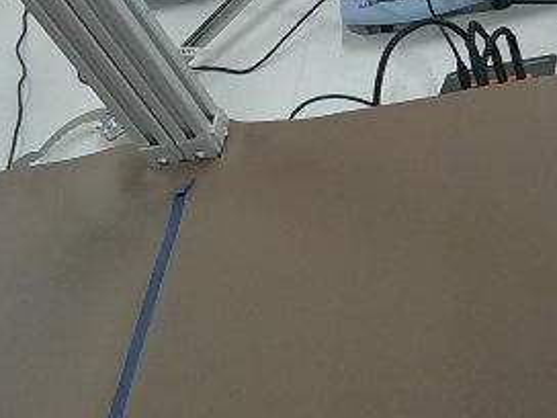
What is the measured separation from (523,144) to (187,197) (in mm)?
247

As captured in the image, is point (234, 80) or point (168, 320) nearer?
point (168, 320)

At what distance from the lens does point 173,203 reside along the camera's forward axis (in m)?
0.700

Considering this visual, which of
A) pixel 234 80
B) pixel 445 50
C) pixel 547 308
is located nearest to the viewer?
pixel 547 308

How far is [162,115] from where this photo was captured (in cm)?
67.6

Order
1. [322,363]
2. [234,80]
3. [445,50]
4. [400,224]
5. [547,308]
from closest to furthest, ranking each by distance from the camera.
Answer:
[547,308] < [322,363] < [400,224] < [445,50] < [234,80]

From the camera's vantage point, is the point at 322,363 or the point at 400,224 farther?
the point at 400,224

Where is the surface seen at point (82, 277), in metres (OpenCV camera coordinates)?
(-0.140, 0.048, 0.693)

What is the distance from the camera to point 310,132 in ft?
2.236

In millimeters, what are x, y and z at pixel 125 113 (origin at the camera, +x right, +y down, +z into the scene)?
(-109, -68, 679)

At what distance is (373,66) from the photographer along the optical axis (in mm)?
855

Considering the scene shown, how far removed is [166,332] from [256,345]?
7.0cm

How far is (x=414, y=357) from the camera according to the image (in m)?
0.535

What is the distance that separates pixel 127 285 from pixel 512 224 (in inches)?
10.63

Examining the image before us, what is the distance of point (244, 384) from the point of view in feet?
1.888

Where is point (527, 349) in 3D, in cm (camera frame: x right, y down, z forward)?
(13.2, 7.4, 50.8)

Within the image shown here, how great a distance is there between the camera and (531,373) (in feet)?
1.637

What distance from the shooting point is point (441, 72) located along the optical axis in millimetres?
812

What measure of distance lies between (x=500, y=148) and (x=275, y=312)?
17.6 centimetres

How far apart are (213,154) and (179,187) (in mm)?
36

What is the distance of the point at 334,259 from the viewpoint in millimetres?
602

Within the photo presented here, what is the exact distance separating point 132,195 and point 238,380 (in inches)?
8.03

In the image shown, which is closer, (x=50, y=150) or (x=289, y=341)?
(x=289, y=341)
